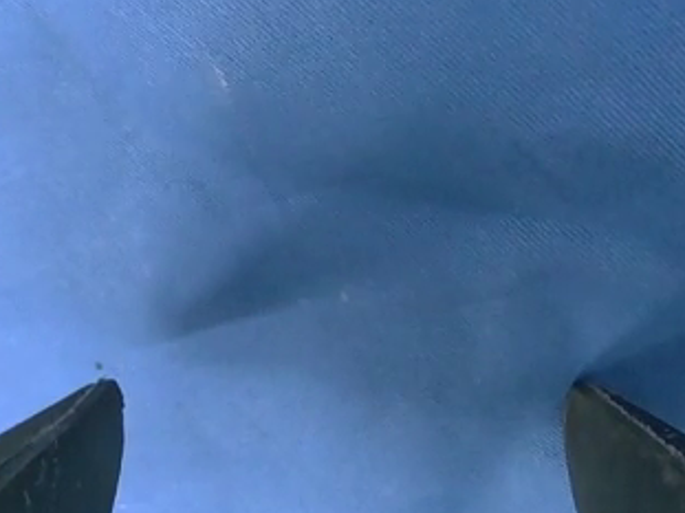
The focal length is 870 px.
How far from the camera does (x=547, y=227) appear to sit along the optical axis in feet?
0.426

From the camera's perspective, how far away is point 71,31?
137mm

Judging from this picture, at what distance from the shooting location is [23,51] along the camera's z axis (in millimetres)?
141

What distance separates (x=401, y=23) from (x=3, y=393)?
0.380 ft

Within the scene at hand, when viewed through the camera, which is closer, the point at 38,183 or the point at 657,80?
the point at 657,80

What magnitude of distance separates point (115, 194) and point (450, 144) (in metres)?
0.059

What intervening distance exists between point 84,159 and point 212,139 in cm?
2.4

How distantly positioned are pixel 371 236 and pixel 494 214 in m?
0.020

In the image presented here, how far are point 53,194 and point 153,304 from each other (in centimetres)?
2.6

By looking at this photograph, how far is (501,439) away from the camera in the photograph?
151 millimetres

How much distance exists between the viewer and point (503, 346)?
5.60 inches

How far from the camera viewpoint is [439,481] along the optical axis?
15.9 cm

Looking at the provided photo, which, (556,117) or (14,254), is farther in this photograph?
(14,254)

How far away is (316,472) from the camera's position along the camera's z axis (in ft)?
0.548

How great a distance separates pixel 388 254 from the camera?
140 mm

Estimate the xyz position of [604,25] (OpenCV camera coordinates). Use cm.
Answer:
(3.5, -3.0, 11.5)

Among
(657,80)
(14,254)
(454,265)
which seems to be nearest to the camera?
(657,80)

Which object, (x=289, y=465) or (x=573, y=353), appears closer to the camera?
(x=573, y=353)

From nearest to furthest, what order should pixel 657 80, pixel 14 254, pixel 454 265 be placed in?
1. pixel 657 80
2. pixel 454 265
3. pixel 14 254

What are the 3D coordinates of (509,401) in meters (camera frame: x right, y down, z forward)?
(0.029, 0.025, 0.147)

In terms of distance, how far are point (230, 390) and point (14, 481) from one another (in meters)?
0.066

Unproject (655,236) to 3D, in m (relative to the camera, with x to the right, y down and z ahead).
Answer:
(0.045, -0.003, 0.126)

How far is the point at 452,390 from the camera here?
0.149 meters
